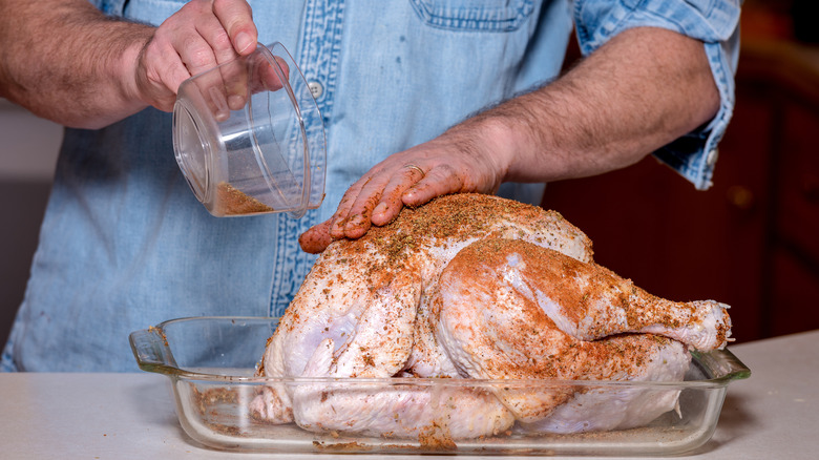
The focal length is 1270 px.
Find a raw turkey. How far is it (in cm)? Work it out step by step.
Pixel: (478, 329)
Edge pixels: (268, 341), (730, 325)
Size in the image = sqrt((730 - 268)^2 + (341 - 325)^2) = 462 px
Real size: about 29.6 cm
Depth = focal length * real size / size in the image = 1270 * 29.6 / 462 = 81.4 cm
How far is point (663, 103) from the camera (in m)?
1.12
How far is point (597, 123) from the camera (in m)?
1.09
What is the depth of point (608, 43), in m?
1.15
